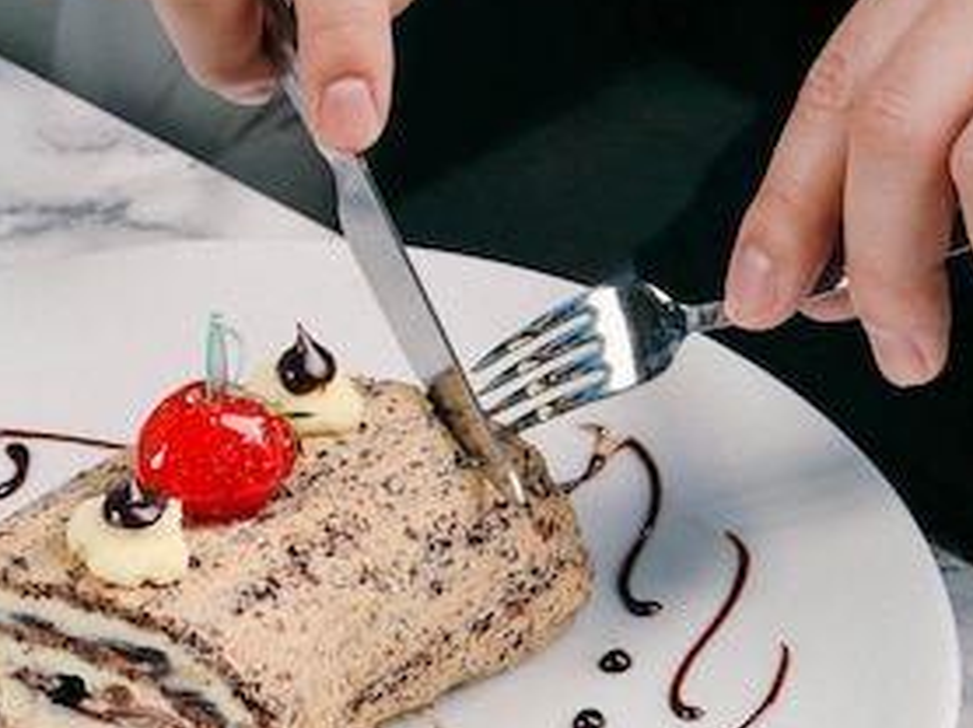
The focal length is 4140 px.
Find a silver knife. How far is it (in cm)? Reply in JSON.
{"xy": [390, 271], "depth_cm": 73.4}
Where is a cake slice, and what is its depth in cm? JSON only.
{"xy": [246, 621], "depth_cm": 69.6}
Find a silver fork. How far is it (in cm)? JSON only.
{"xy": [603, 344], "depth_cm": 73.2}
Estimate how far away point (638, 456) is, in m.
0.756
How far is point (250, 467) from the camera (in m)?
0.709
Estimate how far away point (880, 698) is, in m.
0.679
